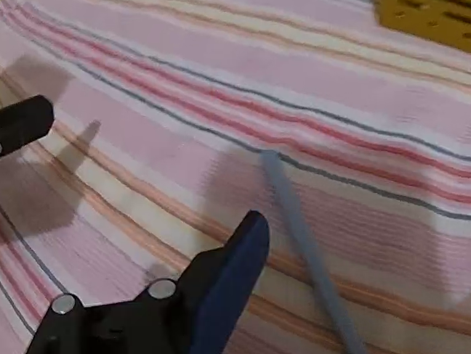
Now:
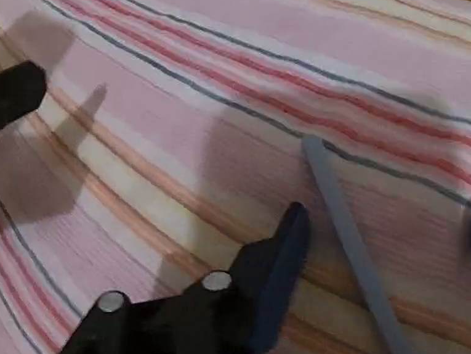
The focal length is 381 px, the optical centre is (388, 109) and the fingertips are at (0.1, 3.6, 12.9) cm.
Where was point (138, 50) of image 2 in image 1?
[124, 86]
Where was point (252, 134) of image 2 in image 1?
[220, 152]
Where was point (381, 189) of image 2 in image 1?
[329, 191]
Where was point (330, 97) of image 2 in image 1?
[285, 120]
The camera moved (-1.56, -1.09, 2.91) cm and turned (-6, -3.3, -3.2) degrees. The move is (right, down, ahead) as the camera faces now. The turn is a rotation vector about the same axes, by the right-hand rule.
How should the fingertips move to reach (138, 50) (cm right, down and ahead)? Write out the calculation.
In image 1: (124, 86)
Lens distortion: too large to triangulate
Depth by eye ≈ 16.4 cm
Right of the camera ≈ -13.0 cm
Down from the camera ≈ -3.1 cm
Offset = (right, down, depth) - fingertips = (-13.0, -3.1, 16.4) - (0.1, 3.6, 12.9) = (-13.1, -6.7, 3.5) cm
Between the fingers? no
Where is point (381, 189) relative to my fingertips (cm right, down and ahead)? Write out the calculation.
In image 1: (329, 191)
Lens distortion: small
Without the rotation = (329, 191) rotated by (6, 3.3, 3.2) degrees = (349, 147)
Disparity in y = 147 - 189 = -42 px
Pixels from centre = 147 - 109 = 38 px
Depth = (focal length × move down - pixels from centre × move ahead) / disparity = (381 × (-1.09) - 38 × 2.91) / (-42) = (-415.29 - 110.58) / (-42) = -525.87 / (-42) = 12.5 cm
Right of the camera = (x - centre x) × depth / focal length = (381 - 388) × 12.5 / 381 = -0.2 cm
Down from the camera = (y - centre y) × depth / focal length = (189 - 109) × 12.5 / 381 = 2.6 cm
Offset = (right, down, depth) - fingertips = (-0.2, 2.6, 12.5) - (0.1, 3.6, 12.9) = (-0.3, -1.0, -0.4) cm
Between the fingers? maybe
